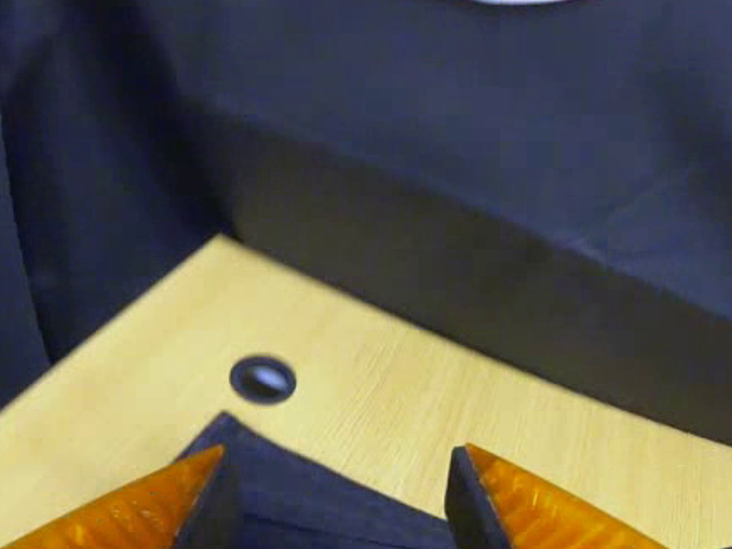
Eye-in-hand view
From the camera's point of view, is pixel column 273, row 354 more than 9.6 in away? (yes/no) yes
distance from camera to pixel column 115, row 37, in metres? 0.40
